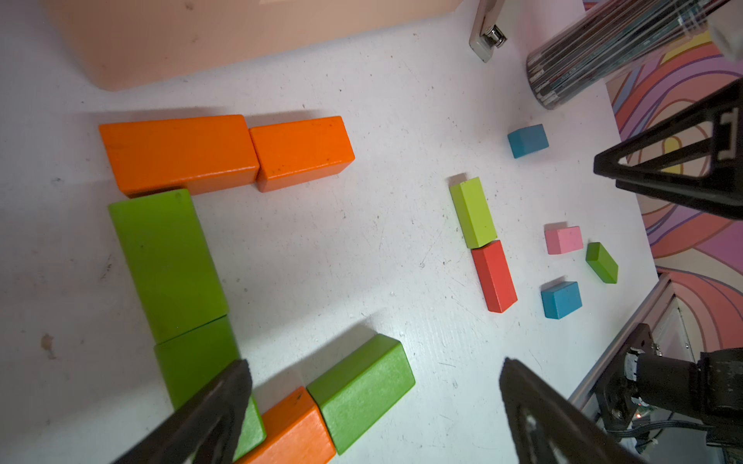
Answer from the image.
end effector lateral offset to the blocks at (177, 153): Left: 9 cm
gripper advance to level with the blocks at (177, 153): 6 cm
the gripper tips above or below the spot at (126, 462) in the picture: Above
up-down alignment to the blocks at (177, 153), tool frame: Up: 6 cm
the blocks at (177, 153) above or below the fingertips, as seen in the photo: Above
